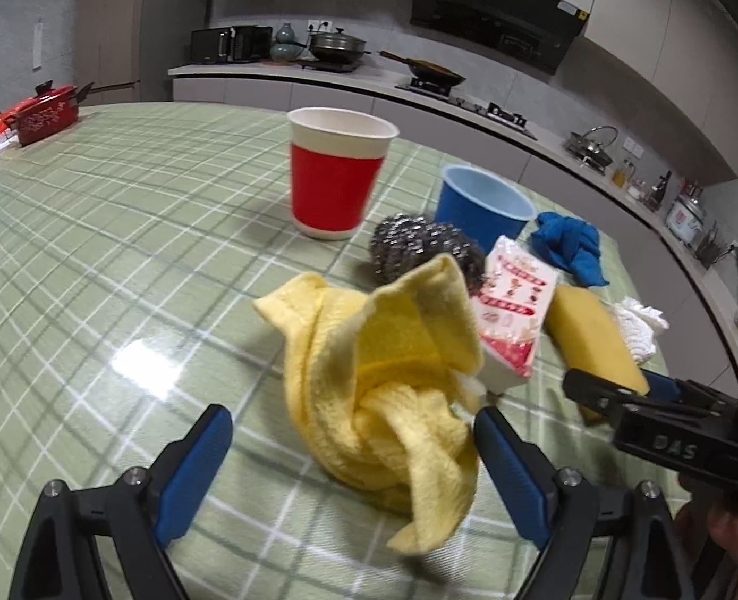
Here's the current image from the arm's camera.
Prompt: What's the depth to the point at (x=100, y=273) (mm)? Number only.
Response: 157

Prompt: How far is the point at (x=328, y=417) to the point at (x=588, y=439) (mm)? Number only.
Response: 163

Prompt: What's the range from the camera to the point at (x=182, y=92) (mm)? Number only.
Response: 1461

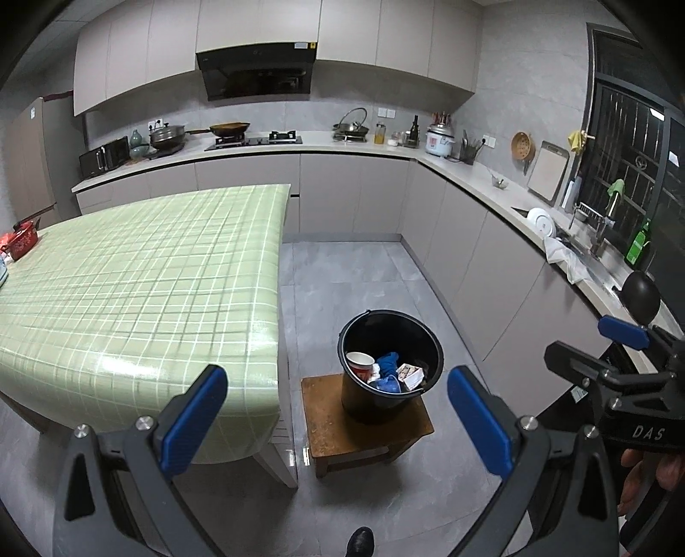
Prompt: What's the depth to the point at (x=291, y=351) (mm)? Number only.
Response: 1333

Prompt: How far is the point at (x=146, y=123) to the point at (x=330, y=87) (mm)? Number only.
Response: 1729

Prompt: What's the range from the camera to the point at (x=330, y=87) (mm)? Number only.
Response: 1731

